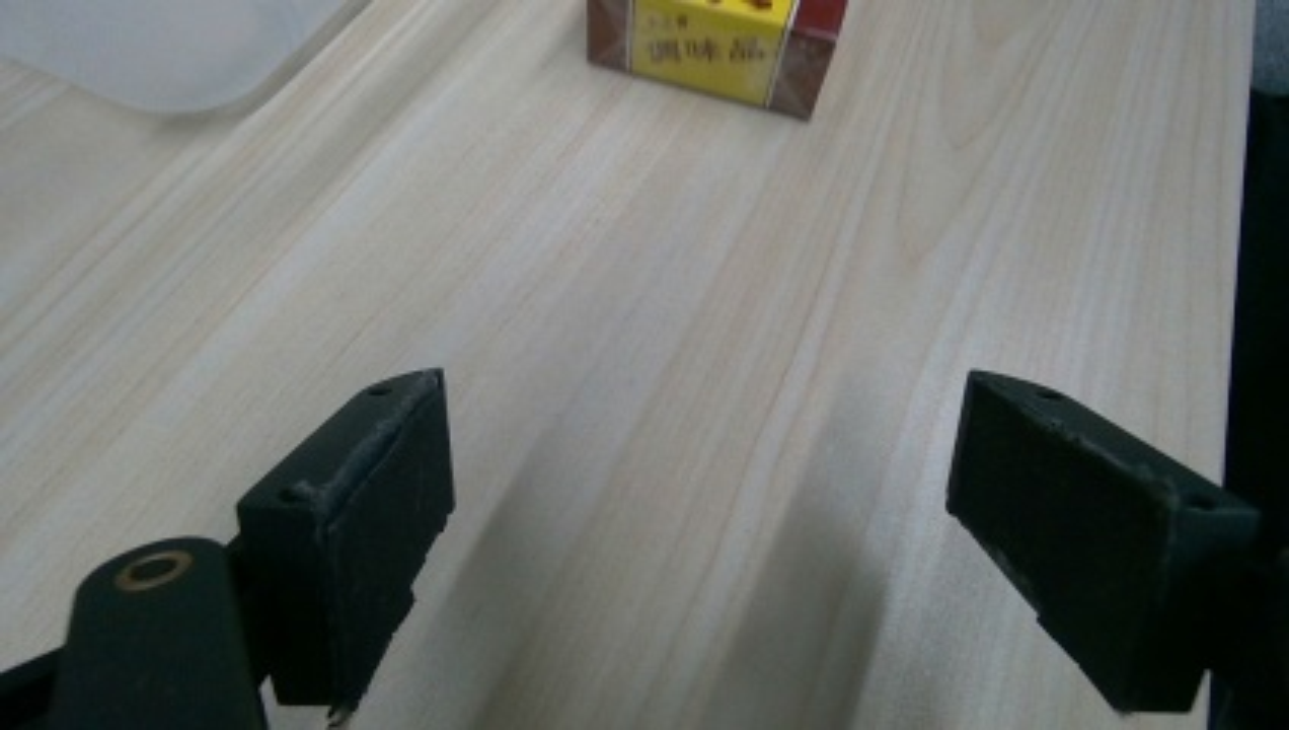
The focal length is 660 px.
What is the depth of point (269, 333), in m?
0.131
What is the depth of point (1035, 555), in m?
0.081
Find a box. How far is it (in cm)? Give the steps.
Pixel: (740, 50)
Opposite edges: (591, 59), (828, 59)
Apparent size = 828 − 591 = 237 px
Actual size ≈ 5.9 cm
Depth = focal length × actual size ÷ apparent size = 660 × 5.9 ÷ 237 = 16.4 cm
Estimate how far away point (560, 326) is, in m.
0.136
